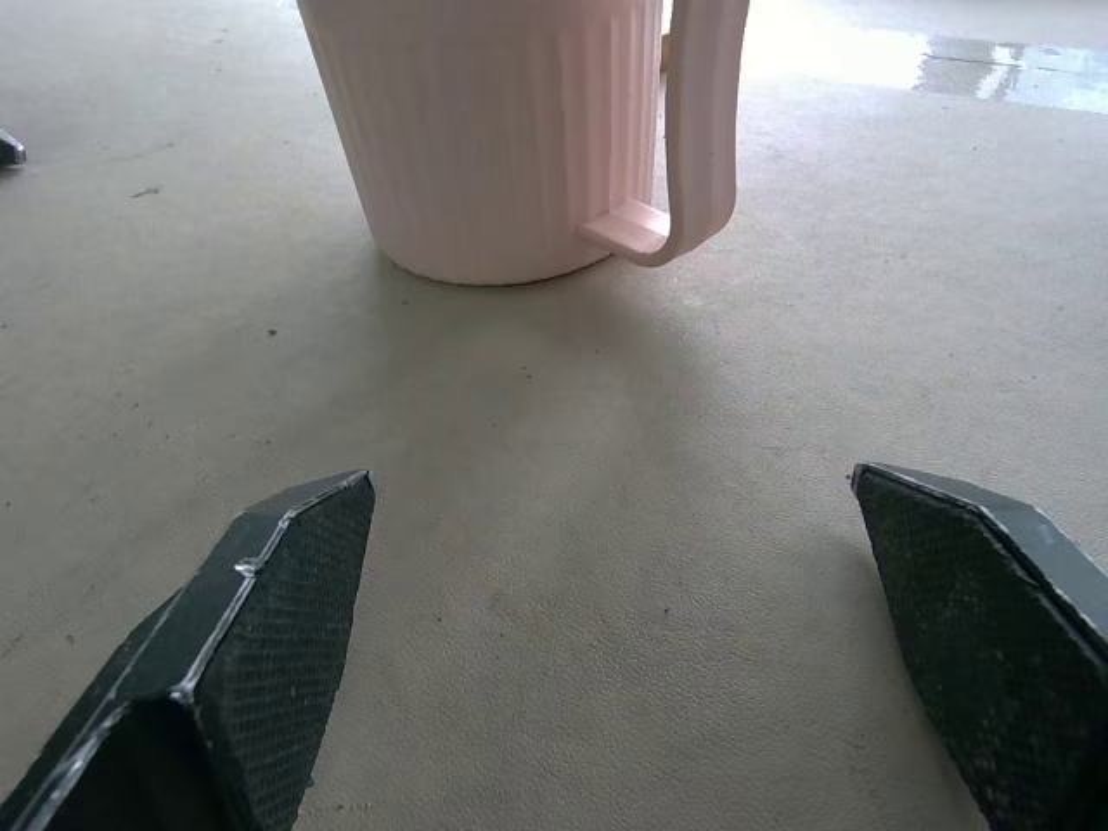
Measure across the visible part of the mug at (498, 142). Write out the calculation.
Actual span ≈ 8.1 cm
Edges: (341, 142), (734, 142)
Apparent span = 734 − 341 = 393 px
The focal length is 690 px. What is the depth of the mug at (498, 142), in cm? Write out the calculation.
Depth = focal length × actual span ÷ apparent span = 690 × 8.1 ÷ 393 = 14.2 cm
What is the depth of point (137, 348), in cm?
15.7
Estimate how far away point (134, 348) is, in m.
0.157
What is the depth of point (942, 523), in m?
0.078
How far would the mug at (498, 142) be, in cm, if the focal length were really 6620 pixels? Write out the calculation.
Depth = focal length × actual span ÷ apparent span = 6620 × 8.1 ÷ 393 = 136.4 cm
